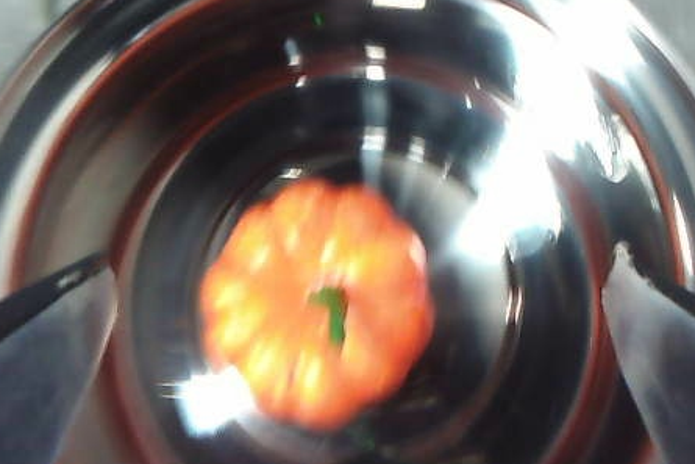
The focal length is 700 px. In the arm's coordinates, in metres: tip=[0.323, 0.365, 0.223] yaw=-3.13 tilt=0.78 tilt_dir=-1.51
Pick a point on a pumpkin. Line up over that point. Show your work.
Pumpkin: pixel (316, 300)
Where the gripper would land: (371, 337)
Gap right in the picture ≈ -0.018 m
Gap up in the picture ≈ 0.010 m
Picture right, in the arm's axes = (cos(yaw), sin(yaw)) = (cos(-3.13), sin(-3.13)) = (-1.000, -0.012)
Picture up, in the arm's axes = (-sin(yaw), cos(yaw)) = (0.012, -1.000)
Move = gap right × picture right + gap up × picture up = -0.018 × (-1.000, -0.012) + 0.010 × (0.012, -1.000) = (0.018, -0.010) m
Goal = tip + move = (0.323, 0.365) + (0.018, -0.010) = (0.341, 0.355) m
Distance to move = √(0.018² + (-0.010)²) = 0.021 m
Lined up before the move (within 0.02 m)? 0.021 ≥ 0.02, so no
